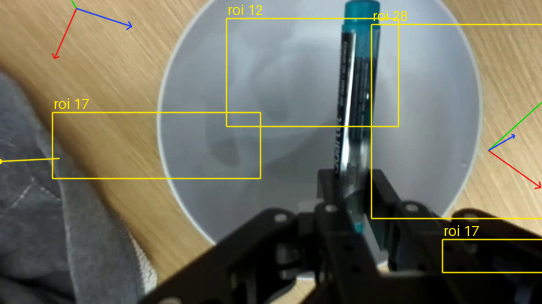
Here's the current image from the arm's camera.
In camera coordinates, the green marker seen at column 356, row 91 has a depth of 14.2 centimetres.
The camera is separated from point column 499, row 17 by 24.1 centimetres.
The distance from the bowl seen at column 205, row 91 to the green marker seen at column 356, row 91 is 9.5 centimetres.
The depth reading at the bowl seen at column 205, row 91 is 20.3 centimetres.
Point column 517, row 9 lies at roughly 24.0 centimetres from the camera.
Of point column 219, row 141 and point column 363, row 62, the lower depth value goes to point column 363, row 62.
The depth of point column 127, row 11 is 22.0 centimetres.
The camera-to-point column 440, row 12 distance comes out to 17.4 centimetres.
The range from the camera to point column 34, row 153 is 21.8 centimetres.
